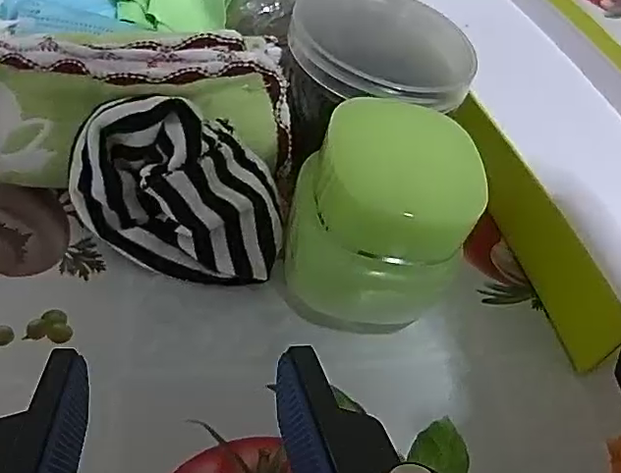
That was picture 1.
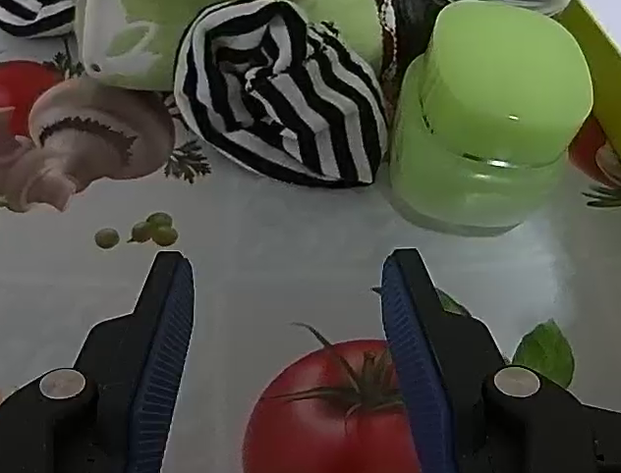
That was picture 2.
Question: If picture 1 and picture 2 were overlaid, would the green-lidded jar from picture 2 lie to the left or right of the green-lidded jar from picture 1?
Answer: Right

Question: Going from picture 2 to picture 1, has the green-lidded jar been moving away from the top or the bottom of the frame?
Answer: The top

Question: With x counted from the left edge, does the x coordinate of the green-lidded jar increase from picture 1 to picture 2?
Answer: Yes

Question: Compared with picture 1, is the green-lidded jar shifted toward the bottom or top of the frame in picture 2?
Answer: Top

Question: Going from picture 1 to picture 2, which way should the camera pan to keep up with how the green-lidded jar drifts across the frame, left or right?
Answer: Right

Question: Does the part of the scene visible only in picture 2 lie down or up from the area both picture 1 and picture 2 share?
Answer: Down

